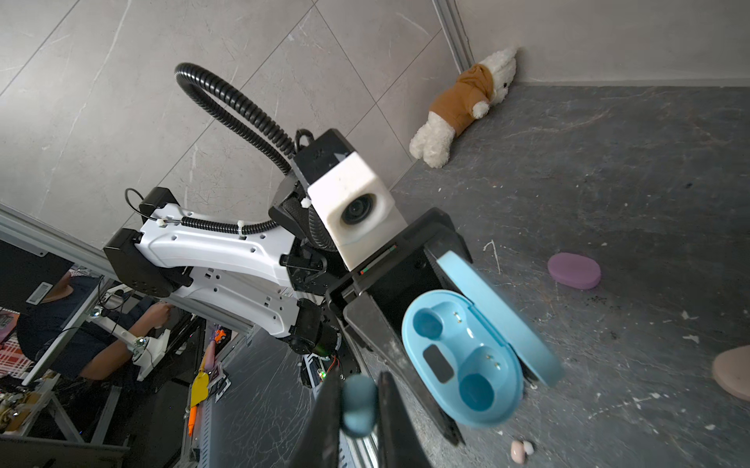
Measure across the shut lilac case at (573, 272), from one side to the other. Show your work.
True size ≈ 4.6 cm
Opposite edges: (569, 286), (579, 254)
Size in the image = √((579 − 569)² + (286 − 254)²) = 34 px
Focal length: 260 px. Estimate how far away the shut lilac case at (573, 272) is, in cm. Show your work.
Depth = focal length × true size ÷ size in the image = 260 × 4.6 ÷ 34 = 35.2 cm
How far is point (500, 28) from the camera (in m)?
0.63
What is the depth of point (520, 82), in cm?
66.9
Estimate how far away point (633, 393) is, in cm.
29.3
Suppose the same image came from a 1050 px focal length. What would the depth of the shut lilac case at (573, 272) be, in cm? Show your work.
Depth = focal length × true size ÷ size in the image = 1050 × 4.6 ÷ 34 = 142.1 cm
